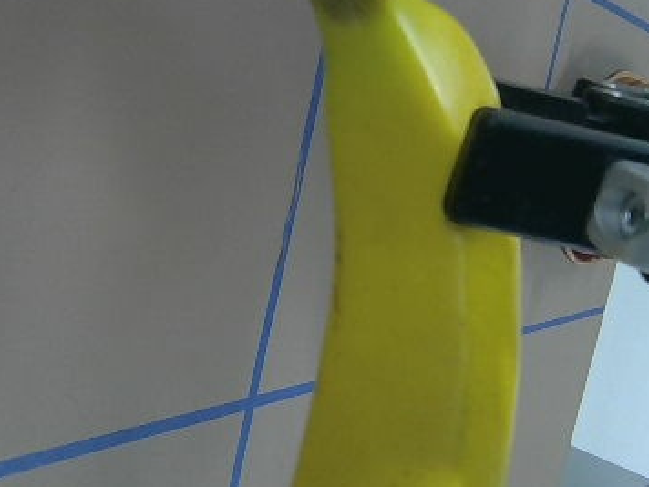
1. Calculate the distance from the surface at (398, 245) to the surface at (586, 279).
Estimated: 1.097 m.
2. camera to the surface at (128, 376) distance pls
Approximately 0.536 m.
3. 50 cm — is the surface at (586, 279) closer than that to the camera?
no
